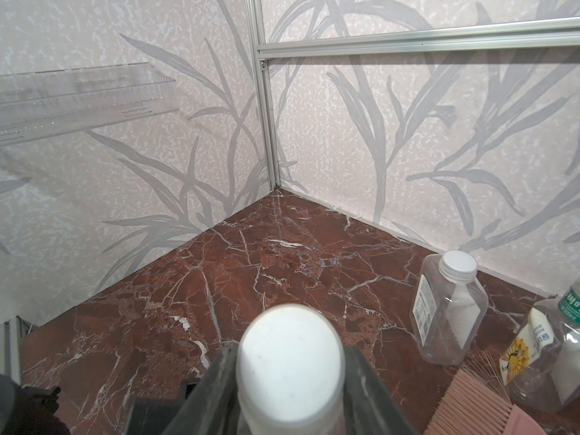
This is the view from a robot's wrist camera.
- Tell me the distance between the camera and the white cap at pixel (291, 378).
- It's roughly 7.7 cm from the lens.
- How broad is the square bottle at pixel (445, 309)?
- The square bottle at pixel (445, 309): about 9.7 cm.
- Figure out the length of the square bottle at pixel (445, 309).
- around 16.8 cm
